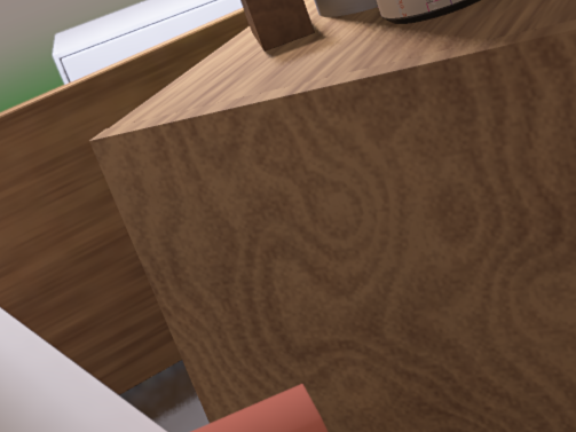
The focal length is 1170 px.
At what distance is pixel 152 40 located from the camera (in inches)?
71.55

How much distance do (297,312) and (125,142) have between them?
123mm

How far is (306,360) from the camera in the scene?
61.3 centimetres

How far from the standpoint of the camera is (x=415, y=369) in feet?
1.931

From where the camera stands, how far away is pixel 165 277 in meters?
0.625

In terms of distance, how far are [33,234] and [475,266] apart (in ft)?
1.168

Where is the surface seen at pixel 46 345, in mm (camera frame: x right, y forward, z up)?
(-76, 373, -41)

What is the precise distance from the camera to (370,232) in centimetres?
56.3

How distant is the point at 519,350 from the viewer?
560mm

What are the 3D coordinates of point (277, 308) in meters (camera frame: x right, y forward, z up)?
(-0.005, 0.605, -0.048)

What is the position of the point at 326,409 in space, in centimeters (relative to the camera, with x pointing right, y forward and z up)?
(2.1, 62.2, -10.3)

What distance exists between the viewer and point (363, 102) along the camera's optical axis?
53.4cm

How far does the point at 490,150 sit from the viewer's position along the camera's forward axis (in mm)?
520

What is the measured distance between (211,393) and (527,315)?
0.191 m

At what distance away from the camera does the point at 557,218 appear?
522 mm
